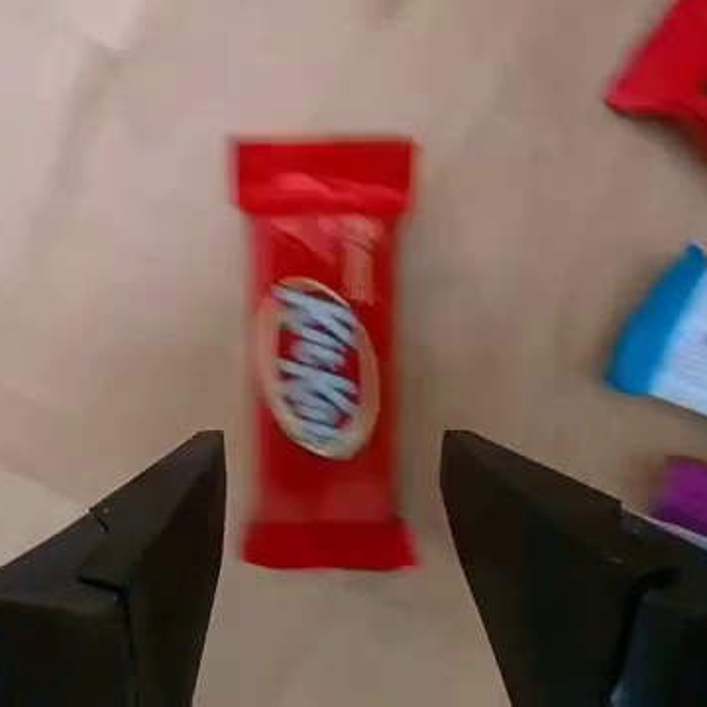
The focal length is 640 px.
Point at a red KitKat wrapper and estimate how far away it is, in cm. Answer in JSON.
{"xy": [321, 189], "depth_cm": 13.0}
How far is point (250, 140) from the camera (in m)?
0.14
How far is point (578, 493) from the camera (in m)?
0.08
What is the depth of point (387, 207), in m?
0.13
